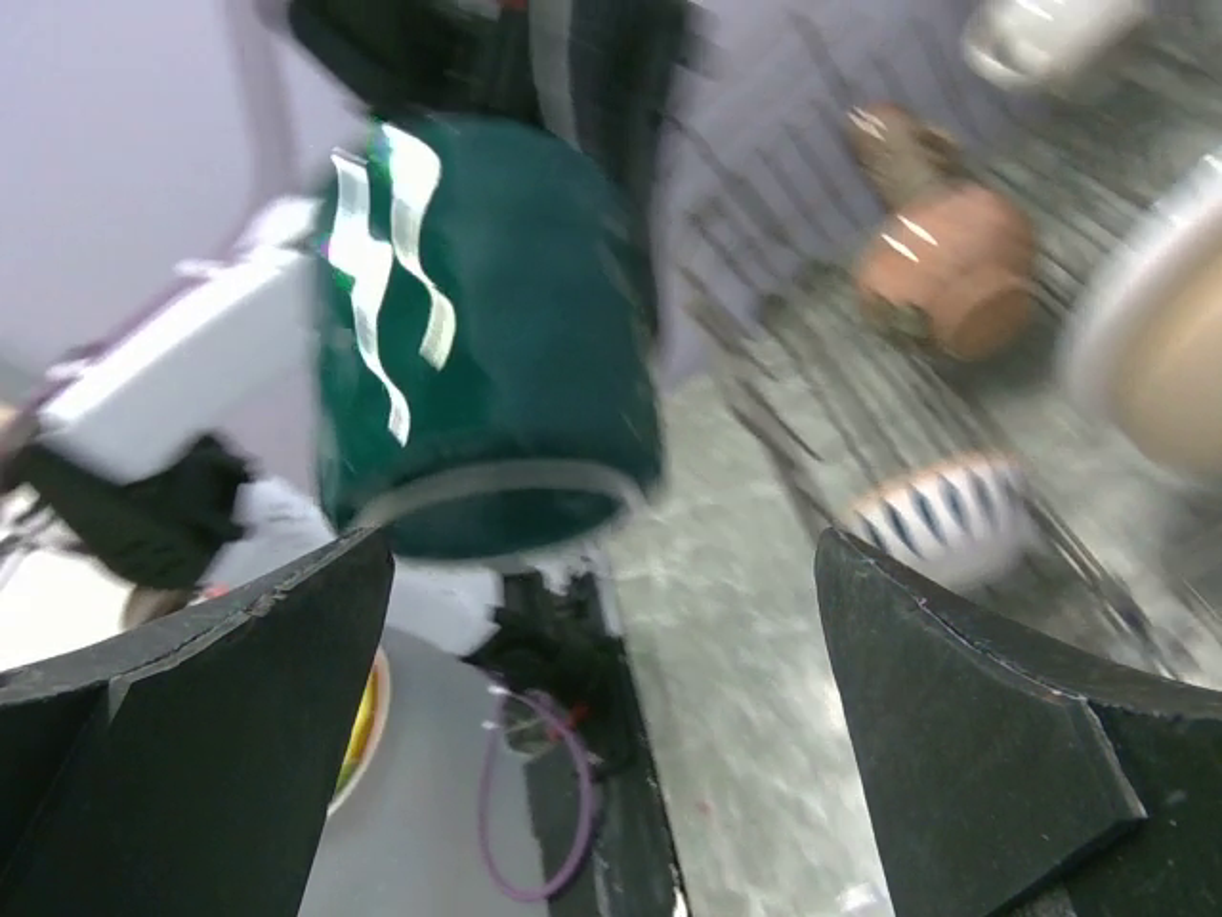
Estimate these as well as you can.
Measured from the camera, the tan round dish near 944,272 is 49 cm away.
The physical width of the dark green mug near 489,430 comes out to 8 cm.
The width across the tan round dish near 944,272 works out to 11 cm.
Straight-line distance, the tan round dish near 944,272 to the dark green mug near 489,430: 43 cm.
